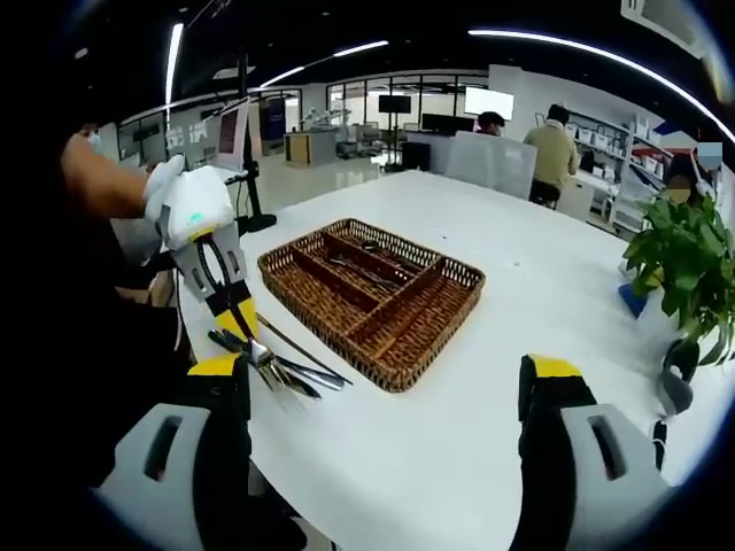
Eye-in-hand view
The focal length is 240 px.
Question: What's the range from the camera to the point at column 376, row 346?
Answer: The depth is 321 millimetres.

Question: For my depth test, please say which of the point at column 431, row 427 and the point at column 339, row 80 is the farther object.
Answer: The point at column 339, row 80, I'd say.

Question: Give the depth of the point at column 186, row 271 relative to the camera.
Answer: 190 millimetres.

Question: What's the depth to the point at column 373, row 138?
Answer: Maybe 5252 millimetres.

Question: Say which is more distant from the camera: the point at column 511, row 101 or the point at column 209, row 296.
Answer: I think the point at column 511, row 101.

